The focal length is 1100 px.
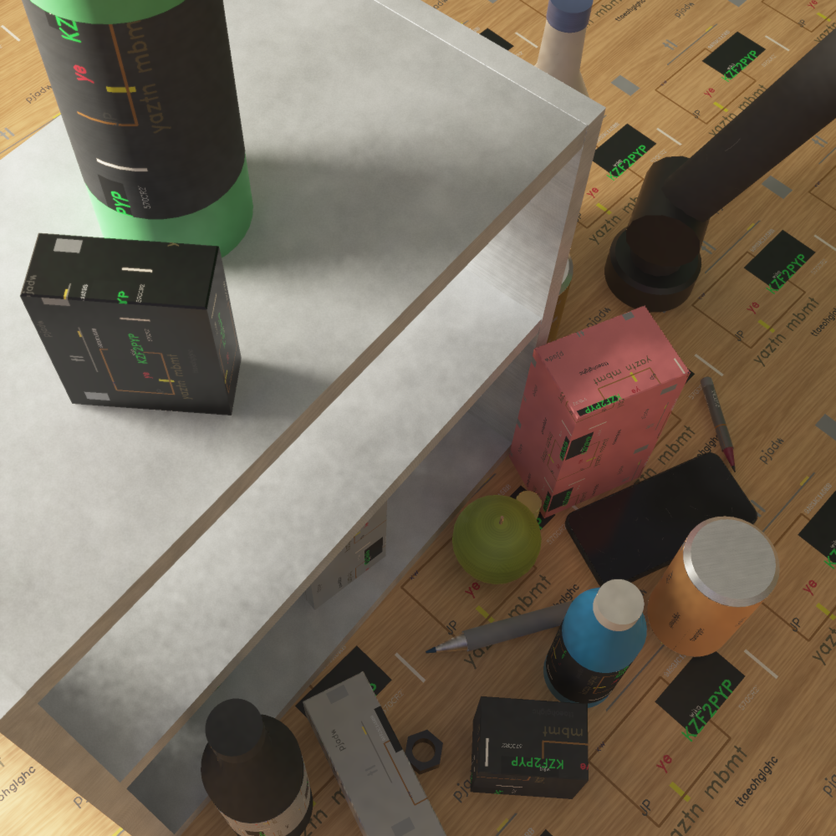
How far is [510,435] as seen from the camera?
0.896 m

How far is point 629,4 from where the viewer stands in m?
1.189

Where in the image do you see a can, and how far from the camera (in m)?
(712, 585), 0.737 m

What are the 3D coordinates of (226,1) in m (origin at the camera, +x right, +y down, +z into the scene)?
(-0.109, -0.236, 0.621)

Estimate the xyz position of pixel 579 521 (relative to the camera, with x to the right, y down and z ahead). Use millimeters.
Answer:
(130, 83, 881)

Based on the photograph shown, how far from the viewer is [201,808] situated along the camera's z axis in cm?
76.9

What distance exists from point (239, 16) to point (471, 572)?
42.9 cm

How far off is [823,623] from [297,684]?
1.342ft

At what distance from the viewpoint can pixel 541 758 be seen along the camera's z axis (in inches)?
28.71

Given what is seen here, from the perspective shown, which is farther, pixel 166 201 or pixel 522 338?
pixel 522 338

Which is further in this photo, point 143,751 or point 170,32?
point 143,751

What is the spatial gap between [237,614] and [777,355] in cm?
56.8

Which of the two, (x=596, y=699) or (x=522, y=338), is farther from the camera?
(x=596, y=699)

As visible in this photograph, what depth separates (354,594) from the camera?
0.835 metres

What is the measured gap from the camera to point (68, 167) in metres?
0.558

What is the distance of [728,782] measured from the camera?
79.4cm

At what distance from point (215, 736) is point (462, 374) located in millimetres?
280

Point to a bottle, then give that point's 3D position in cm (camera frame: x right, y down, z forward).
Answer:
(596, 643), at (11.6, 14.6, 71.1)

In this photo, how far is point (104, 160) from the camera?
0.464 metres
